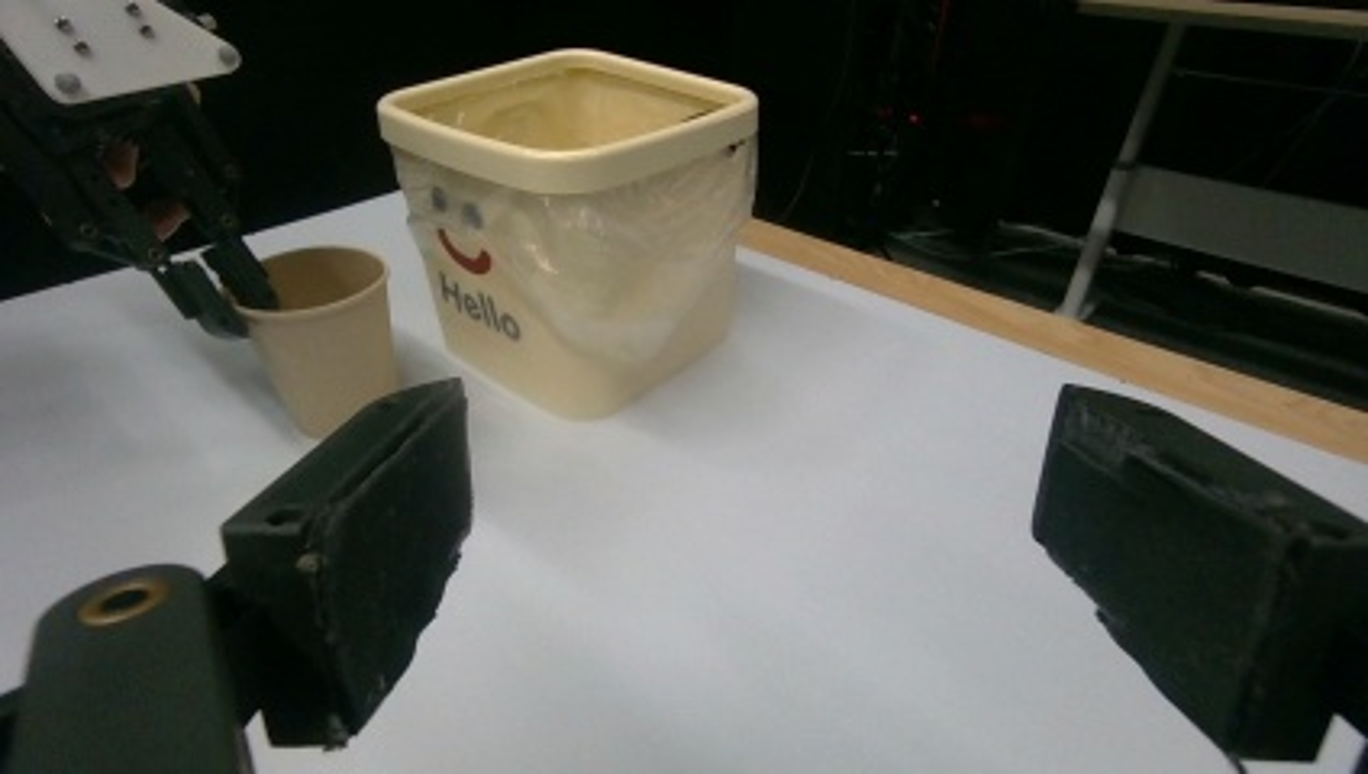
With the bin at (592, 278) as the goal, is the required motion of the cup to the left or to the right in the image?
Right.

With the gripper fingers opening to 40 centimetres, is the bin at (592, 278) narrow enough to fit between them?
Yep.

